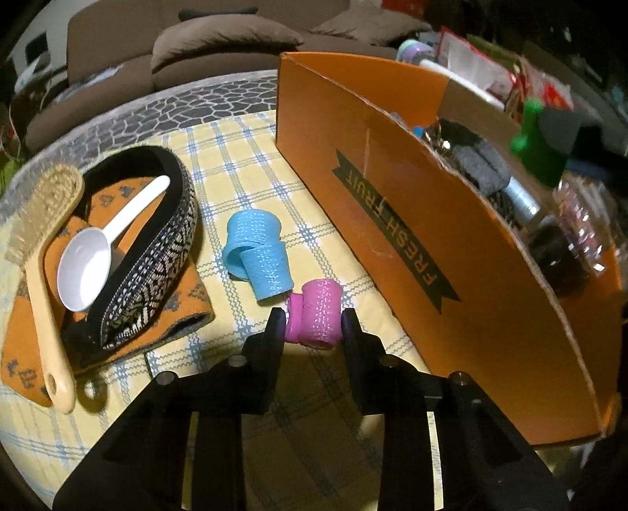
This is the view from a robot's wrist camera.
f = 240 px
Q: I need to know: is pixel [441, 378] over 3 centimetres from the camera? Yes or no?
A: yes
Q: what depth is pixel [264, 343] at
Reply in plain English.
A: From the lens, pixel [264, 343] is about 9.0 centimetres away.
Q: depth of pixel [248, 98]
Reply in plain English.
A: Seen from the camera, pixel [248, 98] lies at a depth of 28.6 centimetres.
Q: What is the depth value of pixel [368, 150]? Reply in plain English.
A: Relative to the camera, pixel [368, 150] sits at a depth of 10.3 centimetres.
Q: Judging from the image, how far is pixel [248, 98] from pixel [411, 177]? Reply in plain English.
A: The estimated distance from pixel [411, 177] to pixel [248, 98] is 30.5 centimetres.
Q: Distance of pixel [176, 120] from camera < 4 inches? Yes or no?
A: no
